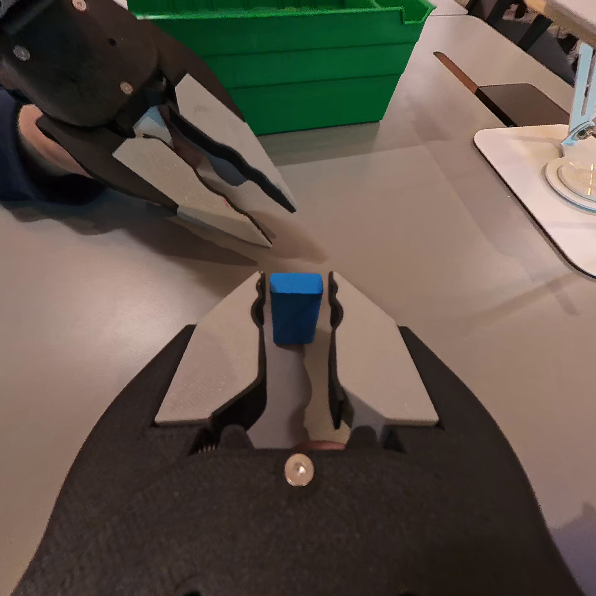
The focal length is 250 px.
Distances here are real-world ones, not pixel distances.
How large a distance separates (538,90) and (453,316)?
45.0cm

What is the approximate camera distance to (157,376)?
73 mm

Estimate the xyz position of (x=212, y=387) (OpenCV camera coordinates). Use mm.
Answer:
(-24, 25, 70)

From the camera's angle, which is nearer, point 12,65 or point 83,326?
point 12,65

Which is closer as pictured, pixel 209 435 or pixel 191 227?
pixel 209 435

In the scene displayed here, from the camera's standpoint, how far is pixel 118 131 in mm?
144

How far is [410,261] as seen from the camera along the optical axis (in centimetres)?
22.5

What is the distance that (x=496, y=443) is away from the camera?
2.29 inches

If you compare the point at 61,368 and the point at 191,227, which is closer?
the point at 61,368

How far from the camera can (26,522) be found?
0.440 feet

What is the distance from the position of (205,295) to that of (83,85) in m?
0.133

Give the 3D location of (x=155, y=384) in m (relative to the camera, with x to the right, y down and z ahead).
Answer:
(-0.040, 0.024, 0.071)

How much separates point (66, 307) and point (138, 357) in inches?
2.91

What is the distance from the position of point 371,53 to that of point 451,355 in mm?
298

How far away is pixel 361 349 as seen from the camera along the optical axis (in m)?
0.083

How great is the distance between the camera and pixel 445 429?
6.1cm

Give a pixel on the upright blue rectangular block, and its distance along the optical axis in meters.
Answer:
(295, 309), 0.147 meters

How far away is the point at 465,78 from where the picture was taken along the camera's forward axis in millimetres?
392

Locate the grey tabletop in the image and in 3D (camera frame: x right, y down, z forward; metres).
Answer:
[403, 258], at (0.096, -0.036, 0.227)
